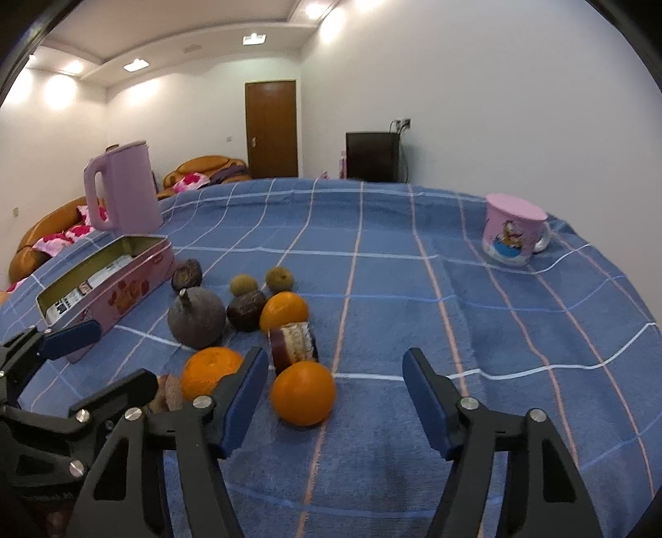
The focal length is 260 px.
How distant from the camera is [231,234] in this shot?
39.6 centimetres

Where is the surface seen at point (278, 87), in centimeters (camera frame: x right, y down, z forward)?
(-95.1, -337.6, 329.4)

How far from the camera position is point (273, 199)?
0.45 meters

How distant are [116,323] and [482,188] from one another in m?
1.38

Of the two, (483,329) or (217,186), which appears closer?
(483,329)

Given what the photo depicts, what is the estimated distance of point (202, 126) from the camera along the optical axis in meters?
3.17

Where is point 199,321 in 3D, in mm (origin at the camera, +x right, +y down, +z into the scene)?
(-99, 27, 167)

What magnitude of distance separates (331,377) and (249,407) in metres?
0.06

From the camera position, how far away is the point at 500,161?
2.862 feet

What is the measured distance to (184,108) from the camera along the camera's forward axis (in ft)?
9.42

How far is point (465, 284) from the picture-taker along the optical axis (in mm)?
257

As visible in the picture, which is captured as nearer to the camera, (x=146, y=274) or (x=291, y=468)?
(x=291, y=468)

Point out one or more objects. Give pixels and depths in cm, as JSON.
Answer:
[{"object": "pink cartoon cup", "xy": [513, 234], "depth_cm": 28.2}]

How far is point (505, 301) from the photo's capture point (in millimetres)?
232

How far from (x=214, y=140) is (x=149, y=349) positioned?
4.42 metres

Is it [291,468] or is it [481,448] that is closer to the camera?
[481,448]

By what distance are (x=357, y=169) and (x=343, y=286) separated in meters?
1.96

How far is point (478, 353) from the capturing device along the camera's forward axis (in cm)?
17.2
